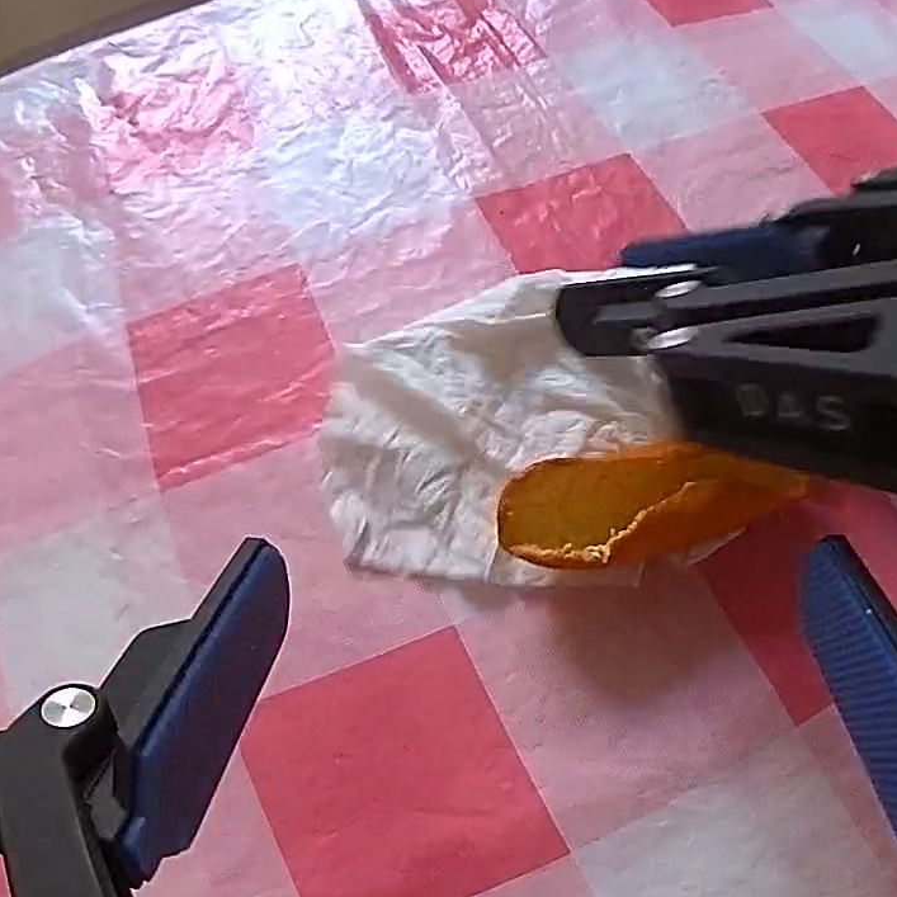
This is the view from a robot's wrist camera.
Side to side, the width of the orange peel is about 1.0 in.
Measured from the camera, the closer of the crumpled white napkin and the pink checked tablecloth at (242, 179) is the crumpled white napkin.
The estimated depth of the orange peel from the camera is 6.1 in.
